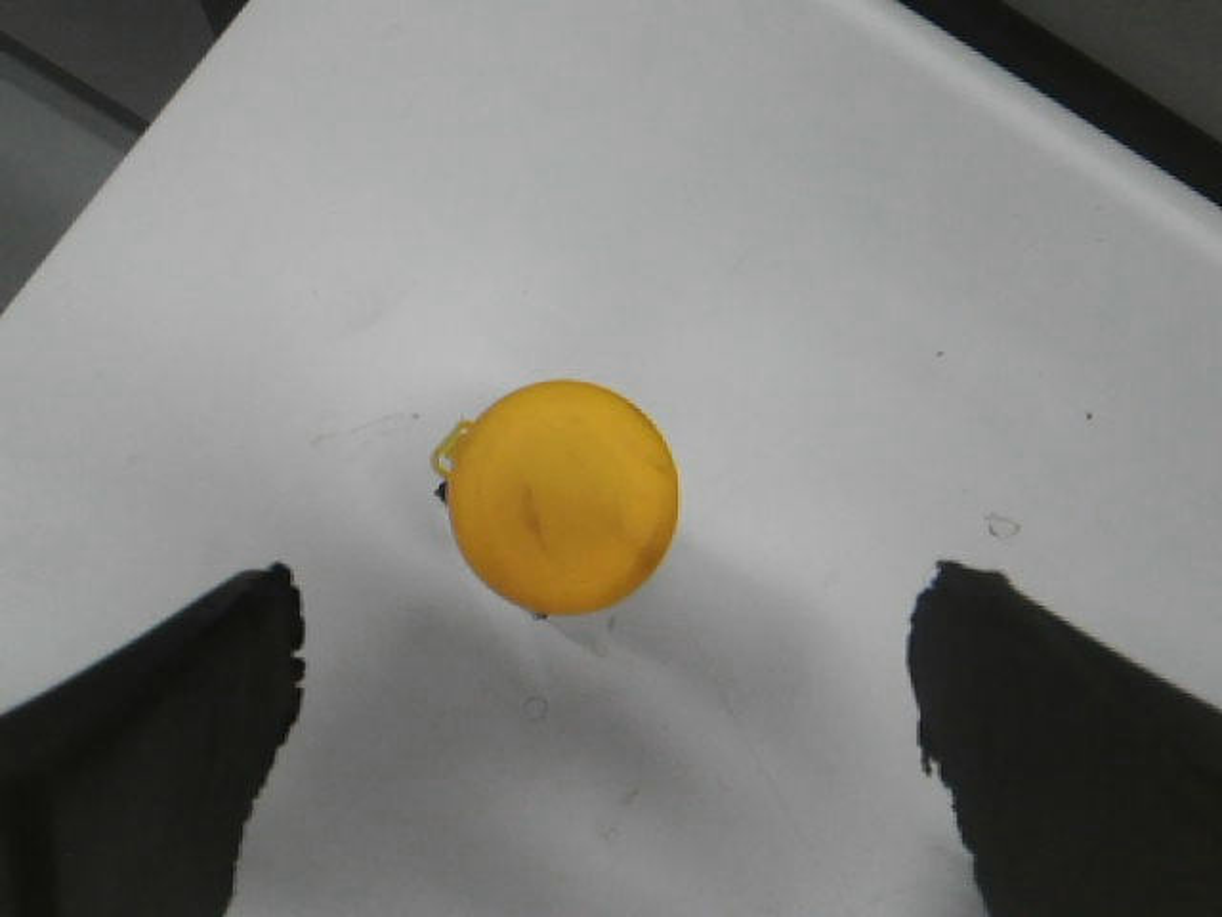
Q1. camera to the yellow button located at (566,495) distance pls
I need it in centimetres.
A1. 15.3 centimetres.

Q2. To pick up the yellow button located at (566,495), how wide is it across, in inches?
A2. 1.5 inches.

